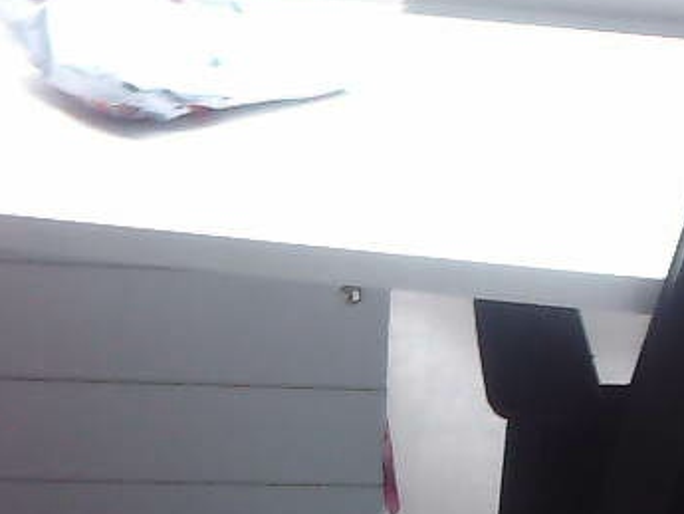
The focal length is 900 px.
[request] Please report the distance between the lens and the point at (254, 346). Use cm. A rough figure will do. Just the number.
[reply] 83
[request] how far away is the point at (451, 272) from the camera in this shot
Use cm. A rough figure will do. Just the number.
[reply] 50
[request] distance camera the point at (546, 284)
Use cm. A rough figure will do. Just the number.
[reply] 49
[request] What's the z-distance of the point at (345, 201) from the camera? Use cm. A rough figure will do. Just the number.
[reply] 56
